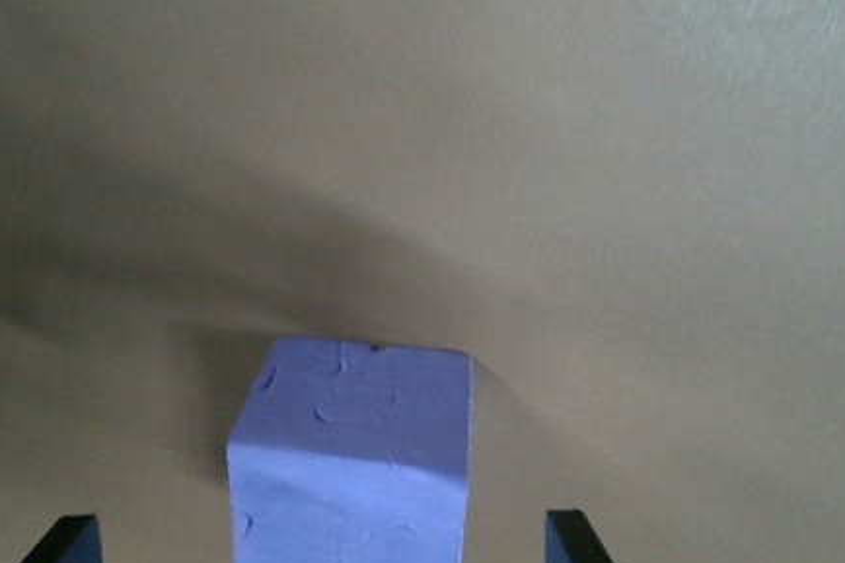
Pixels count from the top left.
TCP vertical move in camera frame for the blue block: Up
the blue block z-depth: 0.19 meters
